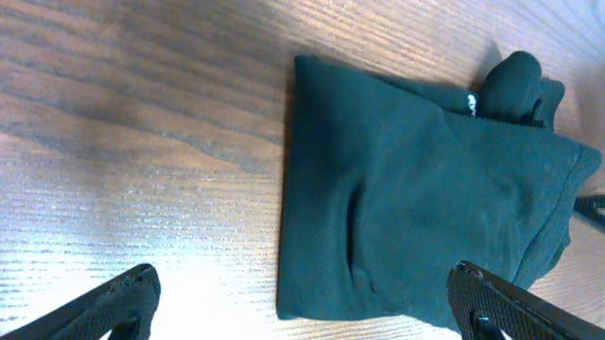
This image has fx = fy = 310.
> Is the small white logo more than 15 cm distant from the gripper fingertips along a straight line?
yes
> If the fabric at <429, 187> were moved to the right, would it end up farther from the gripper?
yes
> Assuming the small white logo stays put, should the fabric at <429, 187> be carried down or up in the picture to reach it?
up
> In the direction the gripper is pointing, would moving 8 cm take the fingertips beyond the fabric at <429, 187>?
no
